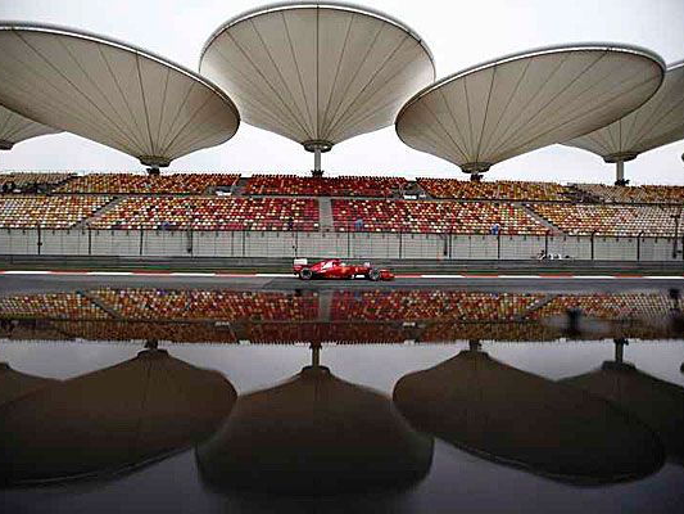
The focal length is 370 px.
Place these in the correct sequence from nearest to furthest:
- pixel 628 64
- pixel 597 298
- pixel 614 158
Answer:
pixel 597 298
pixel 628 64
pixel 614 158

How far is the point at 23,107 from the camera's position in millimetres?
30126

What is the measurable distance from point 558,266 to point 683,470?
2339cm

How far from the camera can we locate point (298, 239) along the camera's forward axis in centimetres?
2407

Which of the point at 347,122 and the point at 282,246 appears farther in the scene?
the point at 347,122

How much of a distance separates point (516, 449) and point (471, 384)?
55.7 inches

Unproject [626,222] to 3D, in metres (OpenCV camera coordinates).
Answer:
(22.56, -2.70, 30.26)

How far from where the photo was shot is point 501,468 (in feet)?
8.85

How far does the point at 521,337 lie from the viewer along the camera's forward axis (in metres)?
6.68

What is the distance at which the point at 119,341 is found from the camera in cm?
588

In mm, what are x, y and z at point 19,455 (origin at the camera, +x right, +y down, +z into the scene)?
(-2385, 1467, 2653)

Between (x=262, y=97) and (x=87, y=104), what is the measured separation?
47.1ft

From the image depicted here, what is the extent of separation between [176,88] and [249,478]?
3288 cm

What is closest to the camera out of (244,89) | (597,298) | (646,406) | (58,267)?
(646,406)

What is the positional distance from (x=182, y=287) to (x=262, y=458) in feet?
39.6

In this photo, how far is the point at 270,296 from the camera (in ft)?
38.3

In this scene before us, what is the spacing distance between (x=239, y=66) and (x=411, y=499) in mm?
33773

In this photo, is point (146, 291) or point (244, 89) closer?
point (146, 291)

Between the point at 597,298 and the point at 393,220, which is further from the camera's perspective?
the point at 393,220

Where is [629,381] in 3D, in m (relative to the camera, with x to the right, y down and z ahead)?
(3.46, 1.49, 4.59)

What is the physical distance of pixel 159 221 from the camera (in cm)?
2589

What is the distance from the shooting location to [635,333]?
7.10 metres

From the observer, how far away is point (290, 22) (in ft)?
84.1
